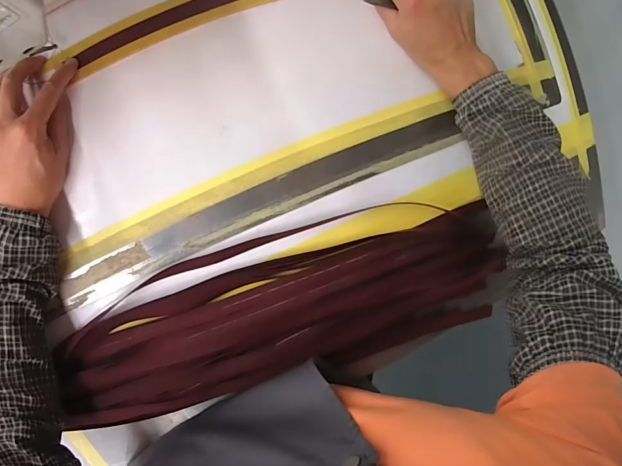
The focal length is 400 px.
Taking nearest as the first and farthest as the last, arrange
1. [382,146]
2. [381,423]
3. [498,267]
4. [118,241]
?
[381,423]
[118,241]
[382,146]
[498,267]

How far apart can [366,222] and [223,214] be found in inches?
5.77

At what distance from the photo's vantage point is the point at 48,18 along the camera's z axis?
283 mm

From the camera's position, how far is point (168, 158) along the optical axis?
0.35 metres

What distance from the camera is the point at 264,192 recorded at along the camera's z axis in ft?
1.23

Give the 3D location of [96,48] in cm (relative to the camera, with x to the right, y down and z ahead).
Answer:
(-19.6, -17.9, 30.2)

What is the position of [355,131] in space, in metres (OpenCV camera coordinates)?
(0.045, -0.102, 0.386)

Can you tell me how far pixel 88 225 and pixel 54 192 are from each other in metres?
0.05

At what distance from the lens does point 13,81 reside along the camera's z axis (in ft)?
0.83

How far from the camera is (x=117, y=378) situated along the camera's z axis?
338 millimetres

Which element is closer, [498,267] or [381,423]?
[381,423]

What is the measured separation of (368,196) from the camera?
411mm

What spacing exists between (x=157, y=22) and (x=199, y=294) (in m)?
0.27

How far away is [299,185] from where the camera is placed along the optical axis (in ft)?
1.27

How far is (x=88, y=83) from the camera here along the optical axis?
308 mm

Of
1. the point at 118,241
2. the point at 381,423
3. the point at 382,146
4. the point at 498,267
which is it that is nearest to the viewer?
the point at 381,423

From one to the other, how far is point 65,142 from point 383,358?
1.350 ft

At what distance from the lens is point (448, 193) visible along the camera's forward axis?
42.8 cm

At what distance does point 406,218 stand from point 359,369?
0.586ft

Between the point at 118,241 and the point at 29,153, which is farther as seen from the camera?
the point at 118,241

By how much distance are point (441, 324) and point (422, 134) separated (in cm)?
22.5

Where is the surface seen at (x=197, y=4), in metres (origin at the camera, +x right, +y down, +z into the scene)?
(-0.102, -0.222, 0.320)

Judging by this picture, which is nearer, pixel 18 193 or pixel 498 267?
pixel 18 193
